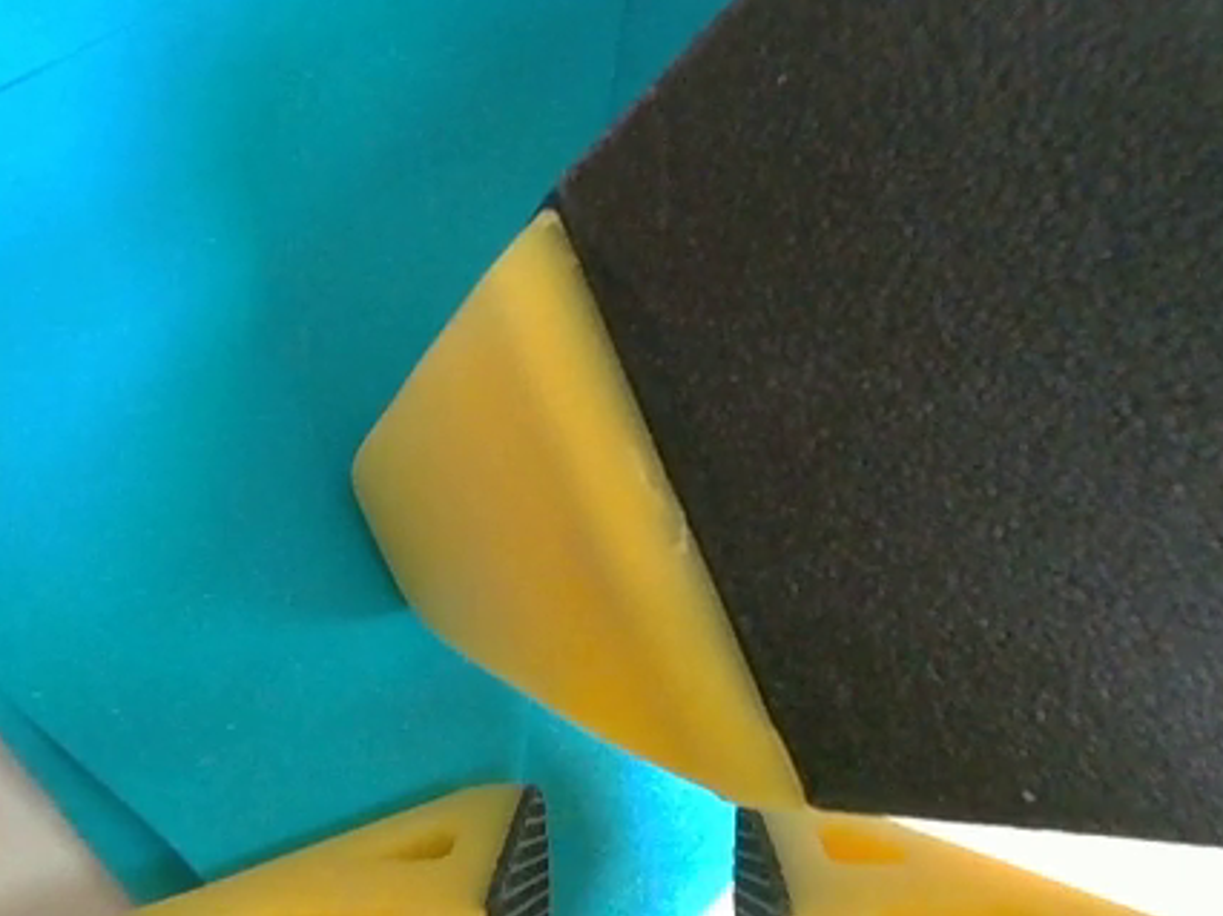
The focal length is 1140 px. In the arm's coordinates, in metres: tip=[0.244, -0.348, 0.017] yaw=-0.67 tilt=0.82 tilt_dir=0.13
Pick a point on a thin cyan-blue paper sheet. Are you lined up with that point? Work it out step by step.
Thin cyan-blue paper sheet: at (70, 343)
Where the gripper would land if lowered vertically: (583, 821)
Offset right in the picture ≈ -0.043 m
Offset up in the picture ≈ 0.038 m
Picture right, in the arm's axes = (cos(yaw), sin(yaw)) = (cos(-0.67), sin(-0.67)) = (0.784, -0.621)
Picture up, in the arm's axes = (-sin(yaw), cos(yaw)) = (0.621, 0.784)
Move = offset right · picture right + offset up · picture up = -0.043 · (0.784, -0.621) + 0.038 · (0.621, 0.784) = (-0.010, 0.056) m
Target = tip + move = (0.244, -0.348) + (-0.010, 0.056) = (0.234, -0.292) m
Length of the move = √((-0.010)² + 0.056²) = 0.057 m
Lined up (within 0.02 m)? 0.057 ≥ 0.02, so no
